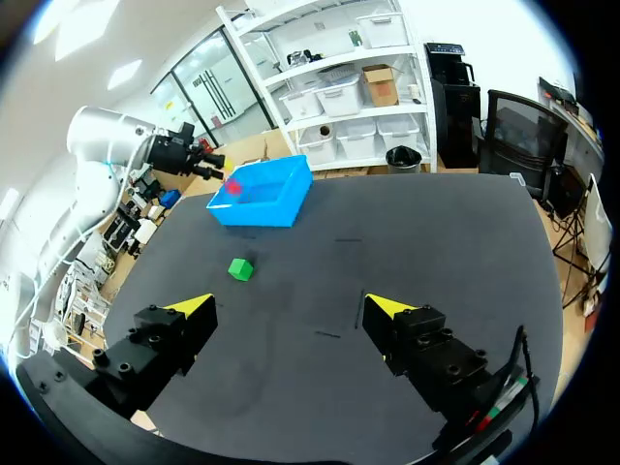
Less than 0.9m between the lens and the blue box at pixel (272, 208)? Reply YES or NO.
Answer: YES.
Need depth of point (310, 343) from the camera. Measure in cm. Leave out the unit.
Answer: 25
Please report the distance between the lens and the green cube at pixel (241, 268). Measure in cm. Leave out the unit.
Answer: 35
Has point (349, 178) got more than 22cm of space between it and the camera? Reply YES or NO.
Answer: YES.
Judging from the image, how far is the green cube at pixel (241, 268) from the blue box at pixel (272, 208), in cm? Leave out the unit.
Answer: 13
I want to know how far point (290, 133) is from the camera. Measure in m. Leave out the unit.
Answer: 1.66
